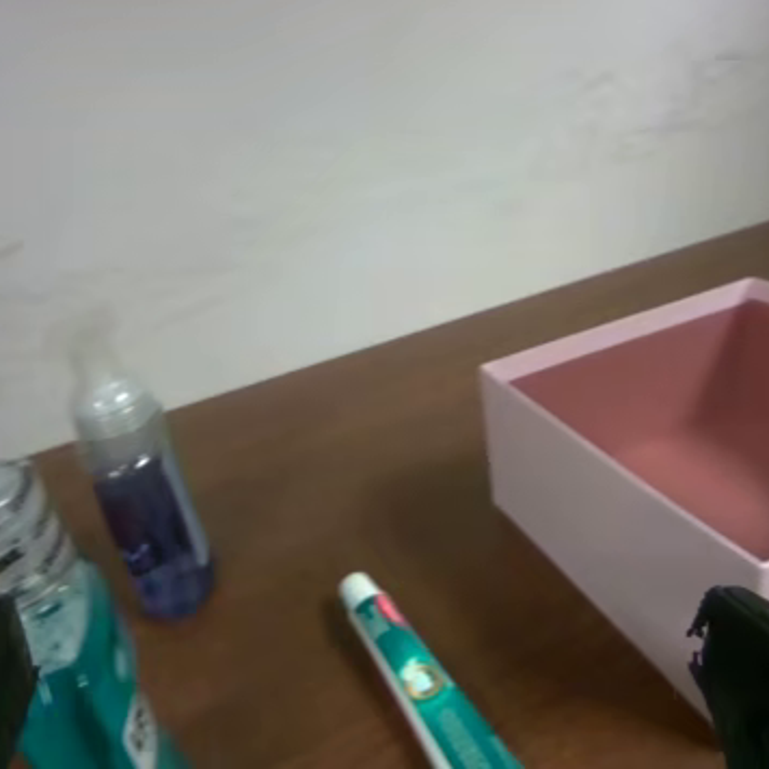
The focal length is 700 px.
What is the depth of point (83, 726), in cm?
18.4
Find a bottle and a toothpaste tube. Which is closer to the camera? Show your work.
Bottle: at (117, 411), depth ≈ 34.9 cm
Toothpaste tube: at (467, 729), depth ≈ 27.4 cm
Depths: 27.4 < 34.9
Closer to the camera: toothpaste tube
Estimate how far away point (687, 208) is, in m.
0.758
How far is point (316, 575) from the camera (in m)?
0.391
